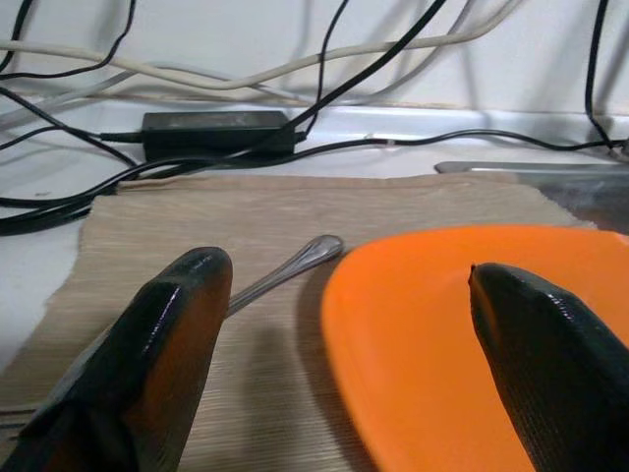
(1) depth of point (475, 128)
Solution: 45.7cm
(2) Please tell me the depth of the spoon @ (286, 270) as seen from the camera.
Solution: 21.8cm
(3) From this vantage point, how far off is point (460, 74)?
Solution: 43.2cm
